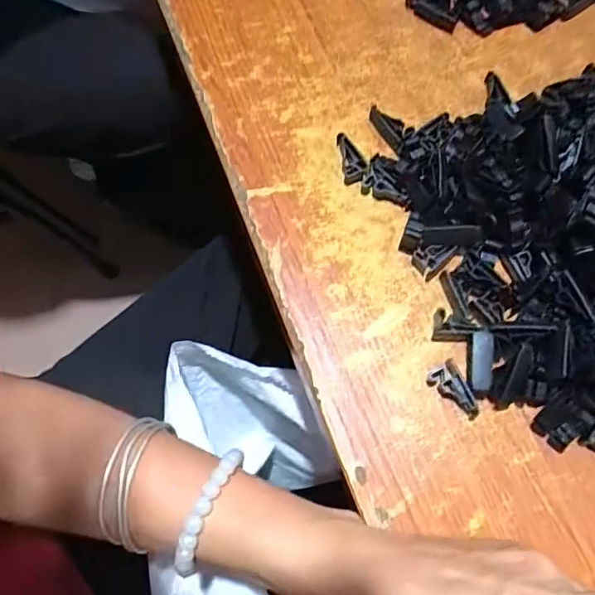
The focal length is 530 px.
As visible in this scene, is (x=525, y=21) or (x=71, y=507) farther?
(x=525, y=21)

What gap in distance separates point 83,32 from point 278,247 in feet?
1.069

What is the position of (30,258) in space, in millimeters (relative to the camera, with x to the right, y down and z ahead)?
(-400, -58, 800)

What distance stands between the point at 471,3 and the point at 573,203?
6.42 inches

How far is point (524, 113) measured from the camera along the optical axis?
307 millimetres

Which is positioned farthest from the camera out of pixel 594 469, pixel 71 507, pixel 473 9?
pixel 473 9

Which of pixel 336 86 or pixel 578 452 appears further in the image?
pixel 336 86

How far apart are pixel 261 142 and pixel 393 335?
142 mm

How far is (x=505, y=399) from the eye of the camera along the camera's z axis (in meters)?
0.274

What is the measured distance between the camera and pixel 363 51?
1.146 feet

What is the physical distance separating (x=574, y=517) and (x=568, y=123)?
209 millimetres

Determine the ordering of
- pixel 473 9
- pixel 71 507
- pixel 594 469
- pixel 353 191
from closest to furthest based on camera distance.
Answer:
1. pixel 71 507
2. pixel 594 469
3. pixel 353 191
4. pixel 473 9

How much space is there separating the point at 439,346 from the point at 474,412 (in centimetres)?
3.8

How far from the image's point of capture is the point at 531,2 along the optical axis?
1.167 ft

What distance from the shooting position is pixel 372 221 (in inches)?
12.26

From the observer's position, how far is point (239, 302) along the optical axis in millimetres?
489

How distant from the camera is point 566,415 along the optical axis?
0.266 meters

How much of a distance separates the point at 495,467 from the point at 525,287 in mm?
94

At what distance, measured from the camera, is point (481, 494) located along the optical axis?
262 millimetres

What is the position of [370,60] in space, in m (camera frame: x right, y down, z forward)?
(0.047, -0.155, 0.348)

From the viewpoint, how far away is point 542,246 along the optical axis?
0.292 m

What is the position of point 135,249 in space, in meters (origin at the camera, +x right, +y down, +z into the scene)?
(-0.254, -0.076, 0.839)

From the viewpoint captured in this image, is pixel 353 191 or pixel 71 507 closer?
pixel 71 507
